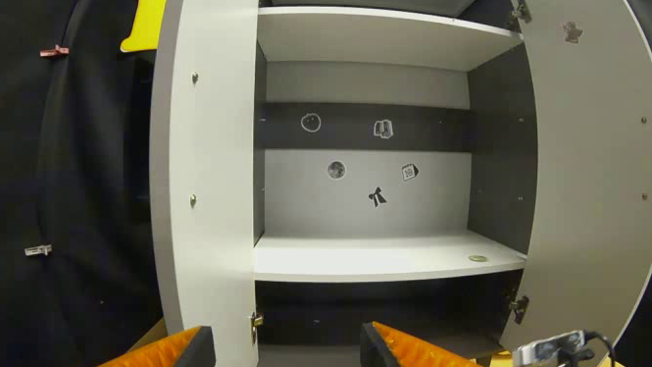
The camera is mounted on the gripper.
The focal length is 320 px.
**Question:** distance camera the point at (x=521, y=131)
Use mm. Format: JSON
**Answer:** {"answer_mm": 498}

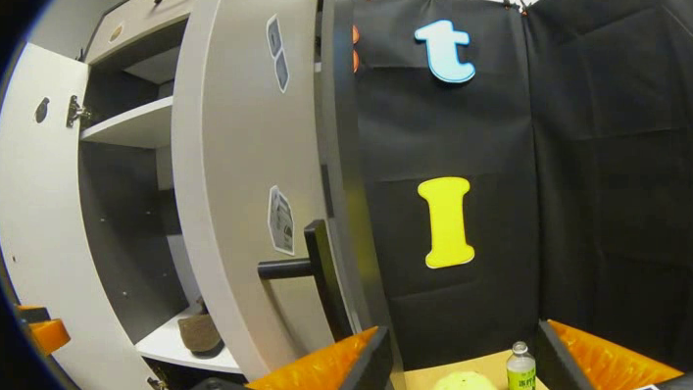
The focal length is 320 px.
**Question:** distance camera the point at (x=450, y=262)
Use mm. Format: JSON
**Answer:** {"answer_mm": 971}

